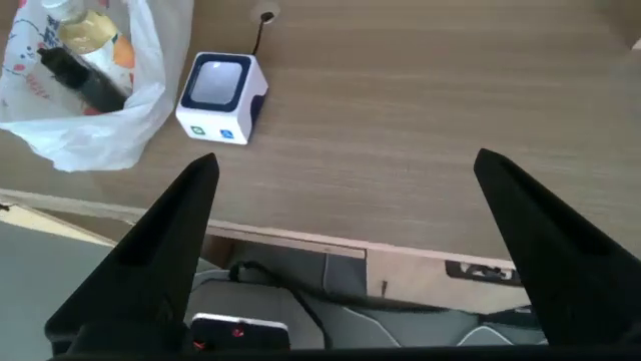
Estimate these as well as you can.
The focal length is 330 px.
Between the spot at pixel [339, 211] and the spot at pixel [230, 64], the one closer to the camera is the spot at pixel [339, 211].
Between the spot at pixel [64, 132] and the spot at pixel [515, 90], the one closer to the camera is the spot at pixel [64, 132].
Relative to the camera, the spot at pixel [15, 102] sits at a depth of 15.7 inches.
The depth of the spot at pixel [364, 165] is 16.6 inches.
